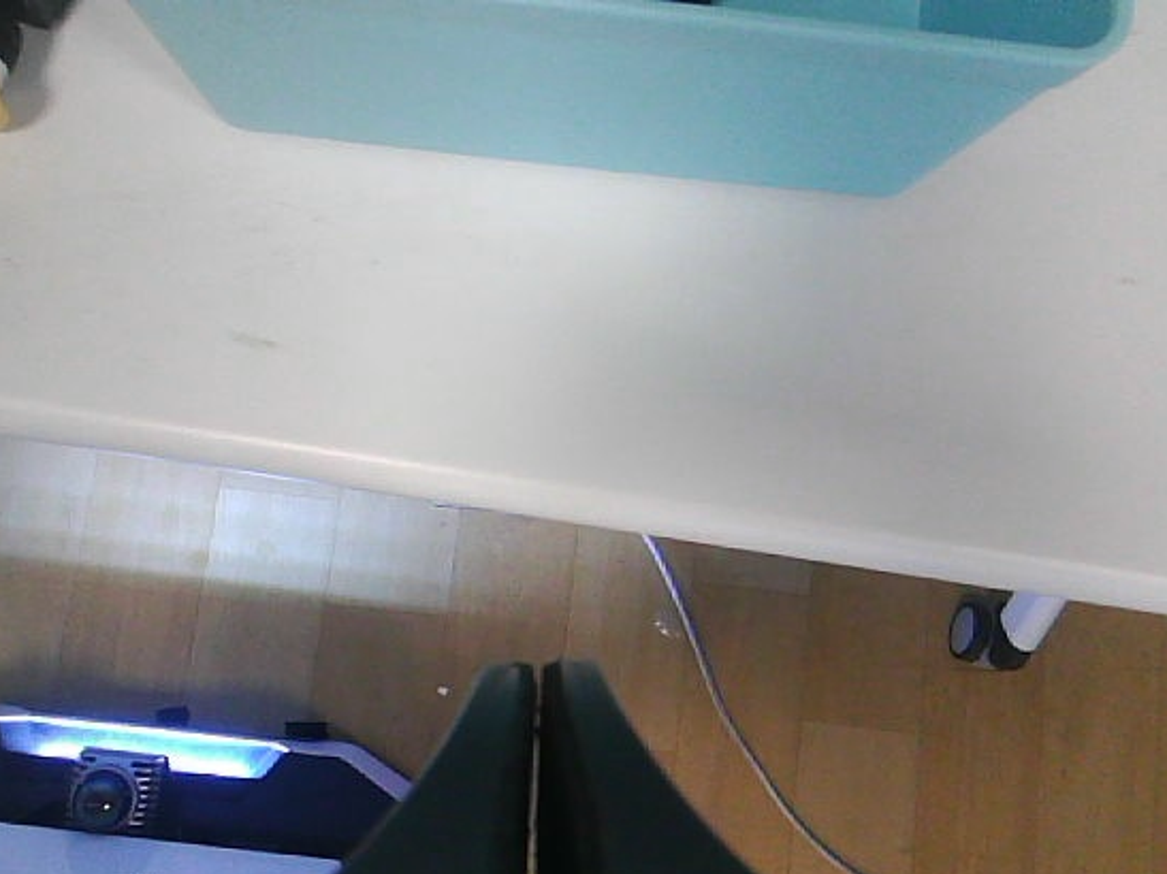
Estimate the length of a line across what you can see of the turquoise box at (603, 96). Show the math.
Real size: about 21.7 cm
Endpoints: (208, 96), (1031, 96)
Size in the image = 1031 - 208 = 823 px
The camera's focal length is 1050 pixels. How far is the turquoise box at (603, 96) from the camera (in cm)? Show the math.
Distance = focal length * real size / size in the image = 1050 * 21.7 / 823 = 27.7 cm
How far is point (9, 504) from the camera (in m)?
1.06
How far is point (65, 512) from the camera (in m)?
1.06
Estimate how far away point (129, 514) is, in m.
1.07
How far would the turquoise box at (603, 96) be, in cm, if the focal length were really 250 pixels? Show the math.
Distance = focal length * real size / size in the image = 250 * 21.7 / 823 = 6.6 cm
